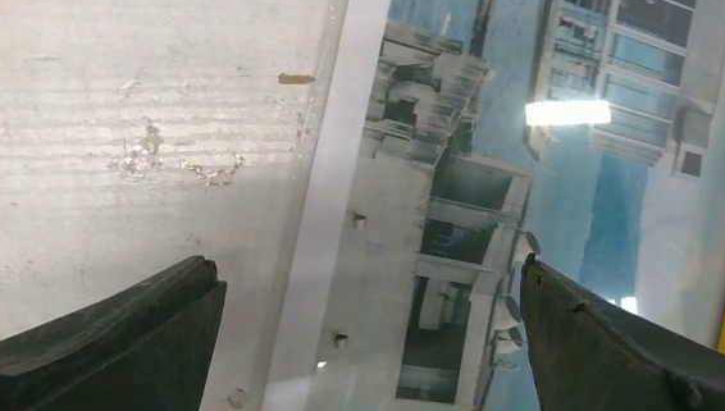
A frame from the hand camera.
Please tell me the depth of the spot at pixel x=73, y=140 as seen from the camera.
6.9 inches from the camera.
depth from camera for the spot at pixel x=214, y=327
It's about 5.7 inches away.
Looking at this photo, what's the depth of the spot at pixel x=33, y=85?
Roughly 6.8 inches from the viewpoint.
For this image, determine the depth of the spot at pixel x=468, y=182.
The camera is 7.9 inches from the spot at pixel x=468, y=182.
